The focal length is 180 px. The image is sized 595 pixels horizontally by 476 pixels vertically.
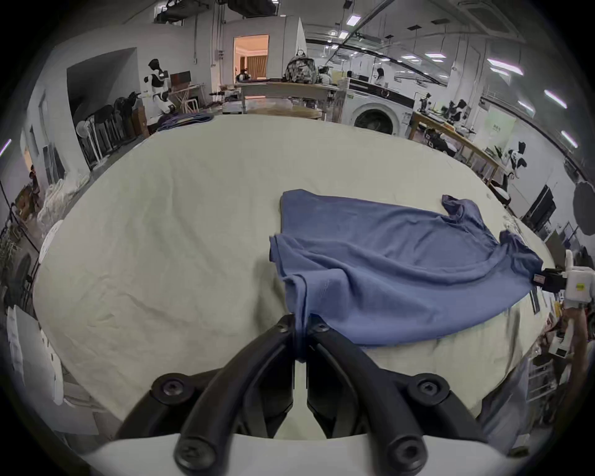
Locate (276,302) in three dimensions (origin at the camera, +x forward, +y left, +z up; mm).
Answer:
(210, 26, -80)

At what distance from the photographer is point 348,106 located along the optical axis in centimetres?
109.3

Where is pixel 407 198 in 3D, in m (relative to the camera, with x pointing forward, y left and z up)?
(0.389, -0.282, 0.102)

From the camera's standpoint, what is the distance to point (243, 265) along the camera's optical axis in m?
0.236

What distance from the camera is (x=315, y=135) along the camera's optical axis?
0.599 meters

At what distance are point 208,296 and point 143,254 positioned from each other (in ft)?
0.480

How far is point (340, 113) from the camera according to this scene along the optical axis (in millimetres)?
1191

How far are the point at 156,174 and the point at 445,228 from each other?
0.692 m

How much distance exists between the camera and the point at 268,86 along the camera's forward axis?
1056mm

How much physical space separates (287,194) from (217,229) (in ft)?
0.465

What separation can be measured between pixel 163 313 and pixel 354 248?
0.267m

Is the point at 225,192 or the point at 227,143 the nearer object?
the point at 225,192

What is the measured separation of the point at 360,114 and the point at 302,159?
116.6 cm

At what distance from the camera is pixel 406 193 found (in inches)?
16.02

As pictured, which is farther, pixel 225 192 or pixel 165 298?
pixel 225 192

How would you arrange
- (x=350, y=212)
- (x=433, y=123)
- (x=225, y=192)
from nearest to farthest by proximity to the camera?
1. (x=350, y=212)
2. (x=225, y=192)
3. (x=433, y=123)

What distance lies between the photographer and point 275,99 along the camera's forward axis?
146.9 cm

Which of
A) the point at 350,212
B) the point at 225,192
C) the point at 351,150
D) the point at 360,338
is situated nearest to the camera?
the point at 360,338

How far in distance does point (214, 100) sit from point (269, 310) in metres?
5.795

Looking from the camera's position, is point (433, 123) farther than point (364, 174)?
Yes

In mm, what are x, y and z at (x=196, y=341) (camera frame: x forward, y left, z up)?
(165, 121, -123)

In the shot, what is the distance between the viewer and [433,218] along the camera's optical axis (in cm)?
28.9

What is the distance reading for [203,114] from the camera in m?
0.661
